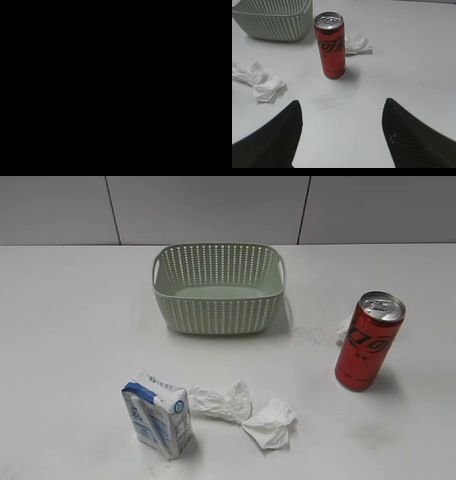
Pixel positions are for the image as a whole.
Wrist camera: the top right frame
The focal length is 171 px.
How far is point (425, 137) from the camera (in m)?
0.075
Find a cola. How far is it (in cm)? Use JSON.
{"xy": [330, 45], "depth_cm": 32.2}
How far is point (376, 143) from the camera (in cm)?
31.0
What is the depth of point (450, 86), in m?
0.383
